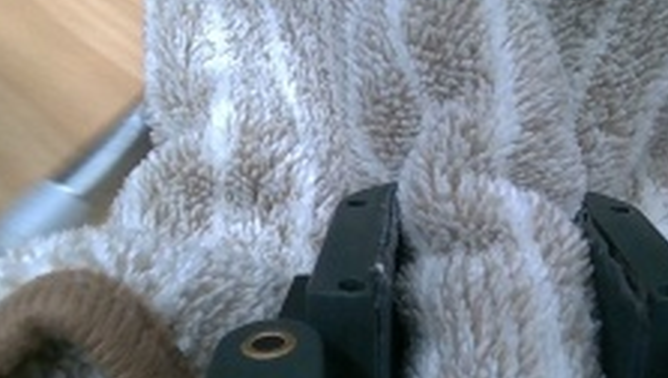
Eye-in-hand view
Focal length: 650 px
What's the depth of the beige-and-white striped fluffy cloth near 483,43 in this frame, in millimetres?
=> 94 millimetres
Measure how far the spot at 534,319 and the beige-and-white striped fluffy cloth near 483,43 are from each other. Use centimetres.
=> 4.1 centimetres
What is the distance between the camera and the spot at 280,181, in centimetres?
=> 10.3 centimetres
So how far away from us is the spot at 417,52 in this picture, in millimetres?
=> 97 millimetres
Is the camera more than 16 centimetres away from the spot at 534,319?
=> nope
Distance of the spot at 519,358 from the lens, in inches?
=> 2.9 inches
